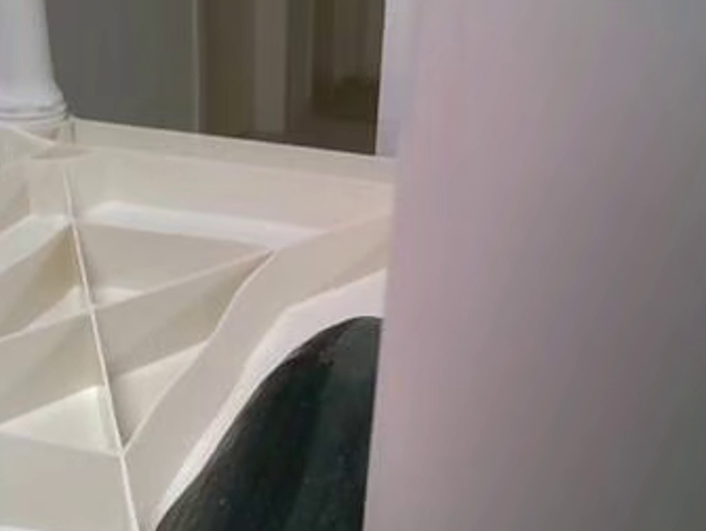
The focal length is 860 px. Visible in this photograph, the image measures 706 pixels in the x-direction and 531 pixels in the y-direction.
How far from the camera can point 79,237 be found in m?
0.377

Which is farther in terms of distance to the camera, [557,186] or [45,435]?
[45,435]

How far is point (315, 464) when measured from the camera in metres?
0.065

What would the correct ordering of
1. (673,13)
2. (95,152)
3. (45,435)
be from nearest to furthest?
(673,13) < (45,435) < (95,152)

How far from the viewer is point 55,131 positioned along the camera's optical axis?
49.3cm

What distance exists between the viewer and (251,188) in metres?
0.445

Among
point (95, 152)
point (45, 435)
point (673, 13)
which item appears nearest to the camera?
point (673, 13)

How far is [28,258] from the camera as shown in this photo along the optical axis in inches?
14.02

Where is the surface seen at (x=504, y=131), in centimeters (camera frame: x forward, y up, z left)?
(5.4, 0.9, -1.0)

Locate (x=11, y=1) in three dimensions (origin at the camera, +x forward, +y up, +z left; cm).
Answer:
(49.4, 14.5, 18.4)

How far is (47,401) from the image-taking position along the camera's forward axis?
303 millimetres

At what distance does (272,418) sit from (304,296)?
0.964 feet

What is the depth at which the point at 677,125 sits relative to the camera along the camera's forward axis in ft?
0.162

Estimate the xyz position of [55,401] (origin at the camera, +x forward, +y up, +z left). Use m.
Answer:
(0.305, -0.046, 0.099)

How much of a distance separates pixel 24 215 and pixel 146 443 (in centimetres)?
21.9

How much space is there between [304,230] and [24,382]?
169mm

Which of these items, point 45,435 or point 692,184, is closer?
point 692,184

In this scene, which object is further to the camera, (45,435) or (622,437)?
(45,435)

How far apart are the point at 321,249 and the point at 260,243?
0.040 metres

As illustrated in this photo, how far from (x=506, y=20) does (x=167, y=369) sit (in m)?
0.283

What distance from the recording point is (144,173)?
0.455 meters

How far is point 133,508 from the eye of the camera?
0.770ft

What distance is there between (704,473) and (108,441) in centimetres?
25.1
